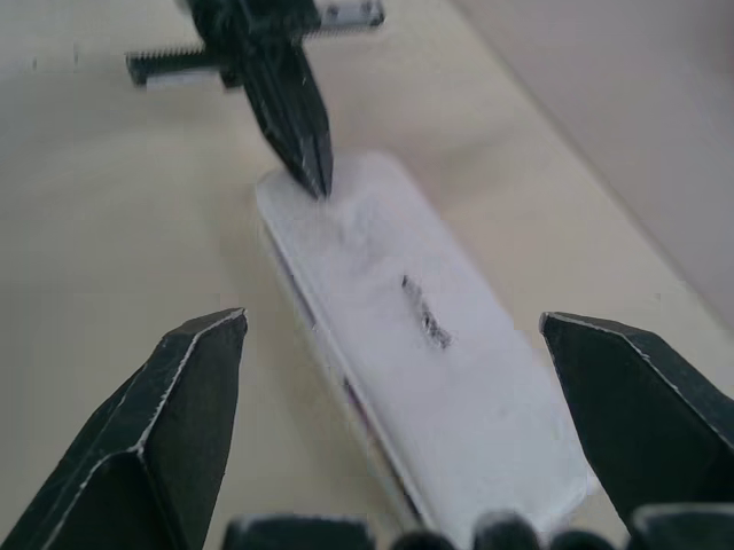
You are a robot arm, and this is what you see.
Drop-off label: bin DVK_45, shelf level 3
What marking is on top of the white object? There is a short, dark, smudged streak near the middle of its top.
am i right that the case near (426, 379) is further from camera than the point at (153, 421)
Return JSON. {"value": true}
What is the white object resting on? A plain, pale beige surface
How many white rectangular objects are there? Just one
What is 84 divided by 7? It's 12
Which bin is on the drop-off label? The drop-off label gives bin DVK_45.
